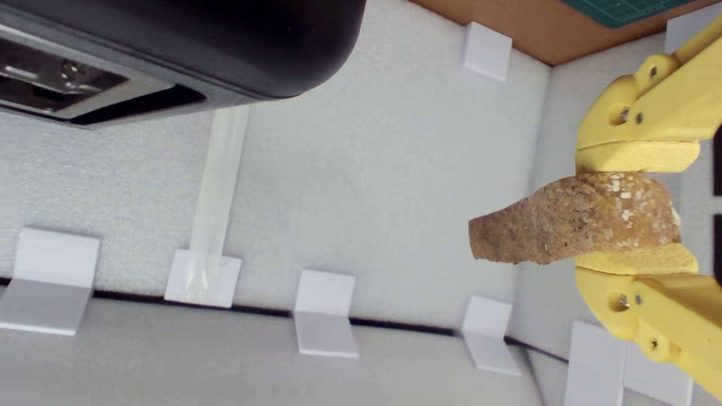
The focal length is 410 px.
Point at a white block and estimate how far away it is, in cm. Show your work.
Position in the image: (487, 48)
Edges: (482, 74), (490, 29)
Span in the image = √((490 − 482)² + (74 − 29)²) = 46 px
Actual span ≈ 6.3 cm
Distance from the camera = focal length × actual span / span in the image = 410 × 6.3 / 46 = 56.2 cm
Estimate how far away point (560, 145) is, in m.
0.633
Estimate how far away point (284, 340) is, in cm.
50.6
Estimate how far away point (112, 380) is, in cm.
40.5
